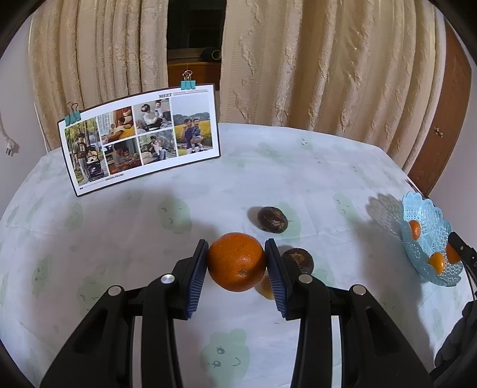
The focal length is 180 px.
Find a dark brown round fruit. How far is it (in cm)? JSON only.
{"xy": [272, 218], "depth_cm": 21.6}
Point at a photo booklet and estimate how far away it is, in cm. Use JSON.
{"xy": [131, 136], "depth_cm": 25.8}
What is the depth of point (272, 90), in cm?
52.1
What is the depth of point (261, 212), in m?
0.226
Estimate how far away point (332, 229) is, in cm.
24.2
